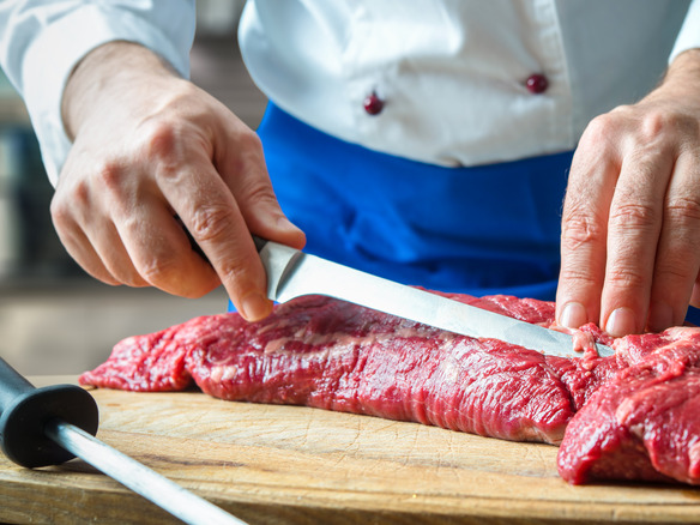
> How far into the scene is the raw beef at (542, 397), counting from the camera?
0.553 m.
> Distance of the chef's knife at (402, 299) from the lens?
0.597 m.
